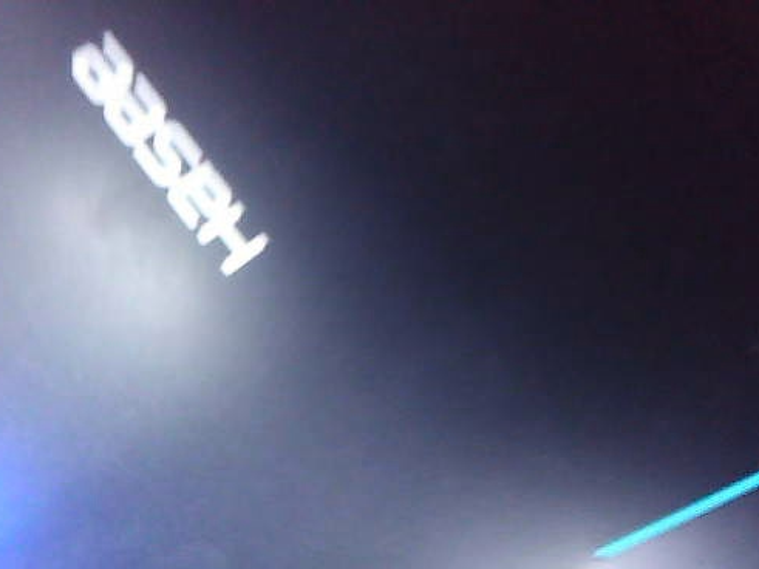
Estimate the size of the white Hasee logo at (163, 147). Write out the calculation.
Real span ≈ 7.9 cm
Edges: (84, 45), (251, 262)
Apparent span = sqrt((251 - 84)^2 + (262 - 45)^2) = 274 px
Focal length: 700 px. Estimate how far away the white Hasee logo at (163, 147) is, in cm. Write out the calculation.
Distance = focal length * real span / apparent span = 700 * 7.9 / 274 = 20.2 cm
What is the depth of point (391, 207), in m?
0.195
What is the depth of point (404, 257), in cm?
19.6
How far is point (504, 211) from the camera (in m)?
0.191
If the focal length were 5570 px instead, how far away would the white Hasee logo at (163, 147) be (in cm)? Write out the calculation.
Distance = focal length * real span / apparent span = 5570 * 7.9 / 274 = 160.6 cm
